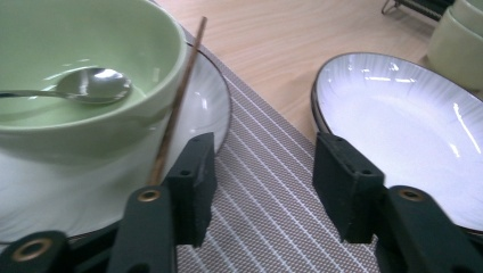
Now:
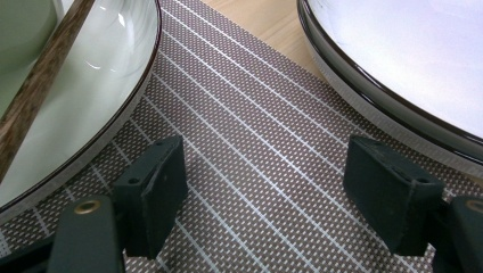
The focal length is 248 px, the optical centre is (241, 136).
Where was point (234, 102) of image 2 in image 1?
[264, 156]
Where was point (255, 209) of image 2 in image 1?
[280, 227]
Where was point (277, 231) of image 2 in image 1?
[293, 241]
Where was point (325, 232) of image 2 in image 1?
[321, 244]
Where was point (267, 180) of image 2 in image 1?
[287, 210]
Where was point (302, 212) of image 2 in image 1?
[308, 231]
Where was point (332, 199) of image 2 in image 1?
[325, 225]
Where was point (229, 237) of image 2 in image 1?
[266, 242]
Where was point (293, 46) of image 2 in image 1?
[300, 121]
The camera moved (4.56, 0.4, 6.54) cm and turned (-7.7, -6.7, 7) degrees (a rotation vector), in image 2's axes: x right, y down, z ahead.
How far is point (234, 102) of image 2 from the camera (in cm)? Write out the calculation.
Same point in image 1: (264, 156)
Lens distortion: small
Corrected for the turn = (264, 156) rotated by (7.7, 6.7, -7) degrees = (294, 118)
Shift in x = 294 - 234 = 60 px
Pixels from centre = 294 - 241 = 53 px
Depth = (focal length × move right - pixels from centre × move ahead) / shift = (248 × 4.56 - 53 × 6.54) / 60 = (1130.88 - 346.62) / 60 = 784.26 / 60 = 13.1 cm
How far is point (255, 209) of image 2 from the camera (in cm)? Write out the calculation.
Same point in image 1: (280, 227)
Lens distortion: small
Corrected for the turn = (280, 227) rotated by (7.7, 6.7, -7) degrees = (317, 186)
Shift in x = 317 - 255 = 62 px
Pixels from centre = 317 - 241 = 76 px
Depth = (focal length × move right - pixels from centre × move ahead) / shift = (248 × 4.56 - 76 × 6.54) / 62 = (1130.88 - 497.04) / 62 = 633.84 / 62 = 10.2 cm
